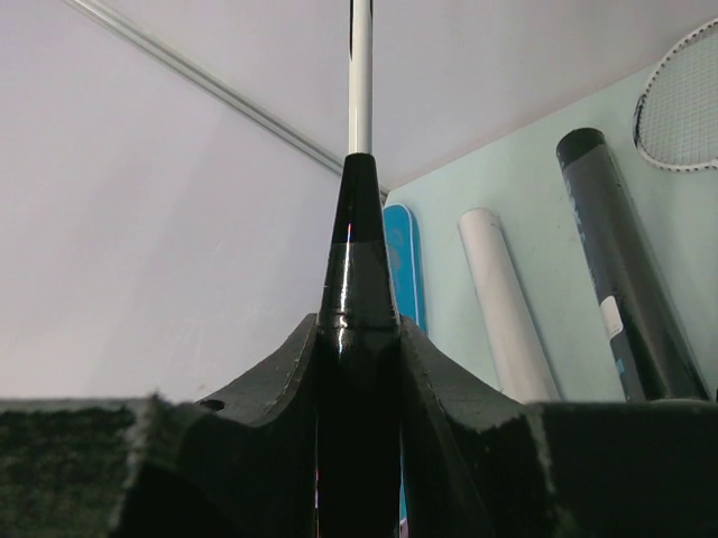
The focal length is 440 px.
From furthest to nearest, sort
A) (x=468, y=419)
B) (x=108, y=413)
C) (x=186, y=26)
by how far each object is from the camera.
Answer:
1. (x=186, y=26)
2. (x=468, y=419)
3. (x=108, y=413)

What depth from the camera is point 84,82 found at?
843 mm

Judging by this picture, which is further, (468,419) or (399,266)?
(399,266)

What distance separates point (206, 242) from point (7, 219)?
33.8 centimetres

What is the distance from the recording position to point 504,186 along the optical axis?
77.4 centimetres

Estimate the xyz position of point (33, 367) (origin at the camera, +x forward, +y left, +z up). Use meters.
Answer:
(0.746, 0.570, -0.163)

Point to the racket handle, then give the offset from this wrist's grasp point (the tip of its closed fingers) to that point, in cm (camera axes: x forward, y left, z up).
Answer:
[357, 257], offset (-2.7, 0.1, 2.1)

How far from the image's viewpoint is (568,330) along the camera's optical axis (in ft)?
1.812

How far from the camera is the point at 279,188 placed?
104.0 centimetres

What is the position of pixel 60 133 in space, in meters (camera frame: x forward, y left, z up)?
(0.809, 0.567, 0.258)

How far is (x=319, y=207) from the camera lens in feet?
3.579

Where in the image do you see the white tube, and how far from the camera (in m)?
[506, 303], 0.590 m

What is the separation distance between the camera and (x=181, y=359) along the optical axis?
87.8 centimetres

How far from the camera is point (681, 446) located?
32 millimetres

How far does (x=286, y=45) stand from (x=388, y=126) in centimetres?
25.4

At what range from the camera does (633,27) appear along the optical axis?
594 millimetres

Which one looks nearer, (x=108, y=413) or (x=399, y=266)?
(x=108, y=413)

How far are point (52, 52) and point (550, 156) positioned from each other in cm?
92.8

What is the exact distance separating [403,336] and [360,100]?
7.6 cm
